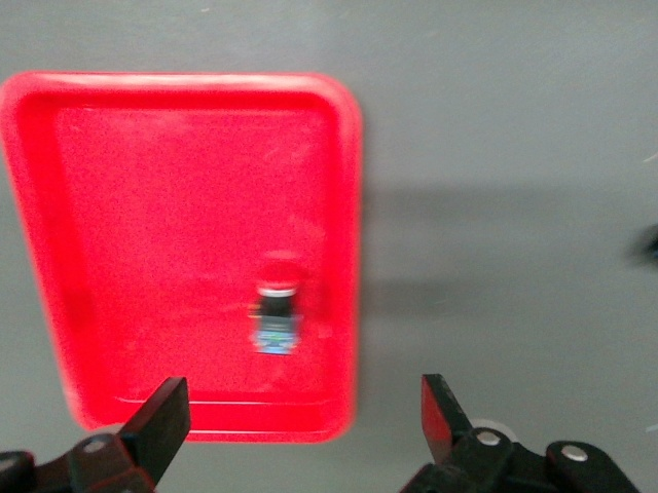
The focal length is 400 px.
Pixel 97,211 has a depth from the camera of thirty-four centimetres.
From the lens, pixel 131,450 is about eleven centimetres away.
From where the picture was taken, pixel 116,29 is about twenty-nine centimetres away.
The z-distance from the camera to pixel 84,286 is thirty-six centimetres.
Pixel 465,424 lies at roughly twelve centimetres from the camera.
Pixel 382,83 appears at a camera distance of thirty centimetres.
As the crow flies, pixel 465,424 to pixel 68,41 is thirty-six centimetres.
